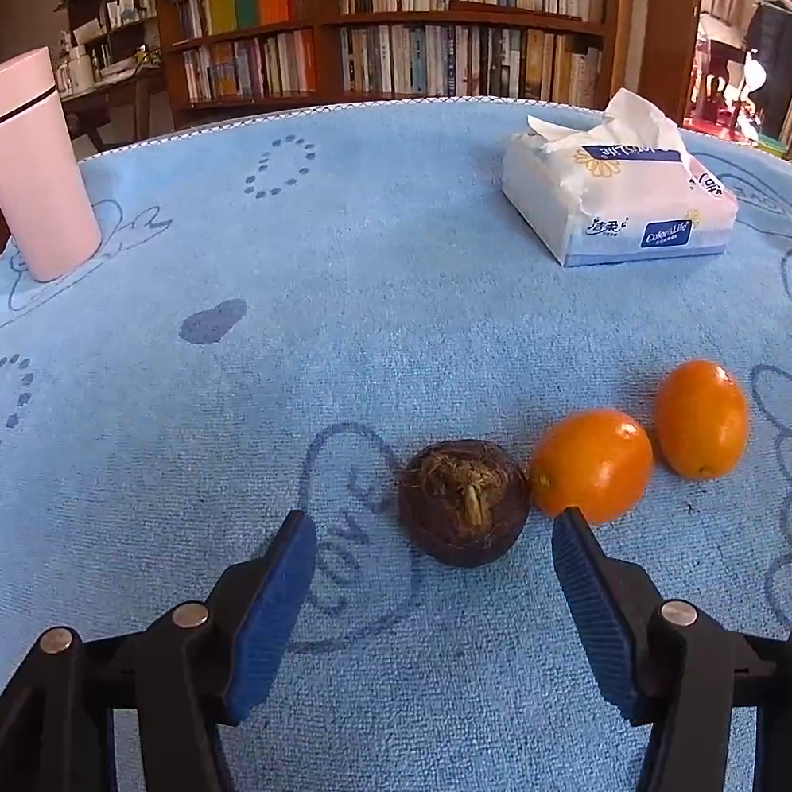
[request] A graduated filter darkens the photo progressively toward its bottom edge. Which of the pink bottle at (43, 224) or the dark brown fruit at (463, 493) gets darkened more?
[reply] the dark brown fruit
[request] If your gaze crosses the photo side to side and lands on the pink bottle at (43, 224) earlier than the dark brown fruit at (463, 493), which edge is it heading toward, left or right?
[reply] right
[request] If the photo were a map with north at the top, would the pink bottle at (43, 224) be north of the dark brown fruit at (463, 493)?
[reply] yes
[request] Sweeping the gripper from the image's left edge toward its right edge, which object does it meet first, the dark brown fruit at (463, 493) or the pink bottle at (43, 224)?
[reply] the pink bottle
